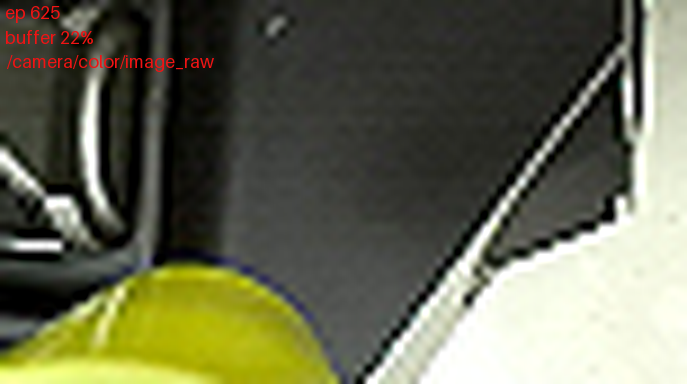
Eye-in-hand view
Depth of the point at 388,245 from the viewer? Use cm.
40.6cm.
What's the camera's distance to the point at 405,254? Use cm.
40.4cm.
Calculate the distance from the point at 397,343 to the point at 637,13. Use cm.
20.2cm.
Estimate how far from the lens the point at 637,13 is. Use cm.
41.6cm.
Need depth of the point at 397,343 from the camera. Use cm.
39.9cm.
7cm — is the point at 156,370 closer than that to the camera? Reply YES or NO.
NO.
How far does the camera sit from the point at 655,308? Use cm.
68.9cm.
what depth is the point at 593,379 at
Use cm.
69.4cm.
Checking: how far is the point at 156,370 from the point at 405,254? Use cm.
29.1cm.
